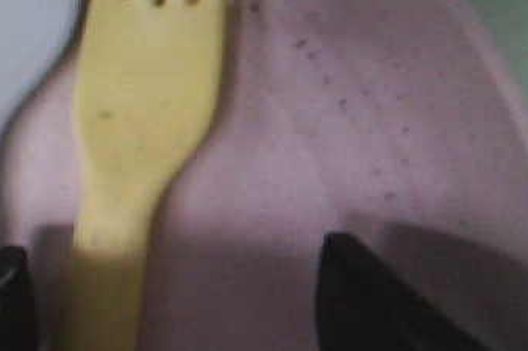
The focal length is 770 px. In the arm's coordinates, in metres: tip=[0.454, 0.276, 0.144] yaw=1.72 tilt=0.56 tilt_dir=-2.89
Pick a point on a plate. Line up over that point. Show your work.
Plate: pixel (378, 120)
Spot straight below the gripper: (192, 295)
Offset right in the picture: about 0.034 m
Offset up in the picture: about 0.028 m
Picture right, in the arm's axes = (cos(yaw), sin(yaw)) = (cos(1.72), sin(1.72)) = (-0.149, 0.989)
Picture up, in the arm's axes = (-sin(yaw), cos(yaw)) = (-0.989, -0.149)
Move = offset right * picture right + offset up * picture up = 0.034 * (-0.149, 0.989) + 0.028 * (-0.989, -0.149) = (-0.033, 0.029) m
New position = tip + move = (0.454, 0.276) + (-0.033, 0.029) = (0.421, 0.305) m
Length of the move = sqrt((-0.033)^2 + 0.029^2) = 0.044 m
Lined up already (within 0.02 m)? 0.044 >= 0.02, so no
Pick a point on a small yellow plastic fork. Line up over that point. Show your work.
Small yellow plastic fork: pixel (152, 42)
Spot straight below the gripper: (192, 295)
Offset right in the picture: about -0.006 m
Offset up in the picture: about 0.042 m
Picture right, in the arm's axes = (cos(yaw), sin(yaw)) = (cos(1.72), sin(1.72)) = (-0.149, 0.989)
Picture up, in the arm's axes = (-sin(yaw), cos(yaw)) = (-0.989, -0.149)
Move = offset right * picture right + offset up * picture up = -0.006 * (-0.149, 0.989) + 0.042 * (-0.989, -0.149) = (-0.041, -0.012) m
New position = tip + move = (0.454, 0.276) + (-0.041, -0.012) = (0.413, 0.264) m
Length of the move = sqrt((-0.041)^2 + (-0.012)^2) = 0.043 m
Lined up already (within 0.02 m)? 0.043 >= 0.02, so no
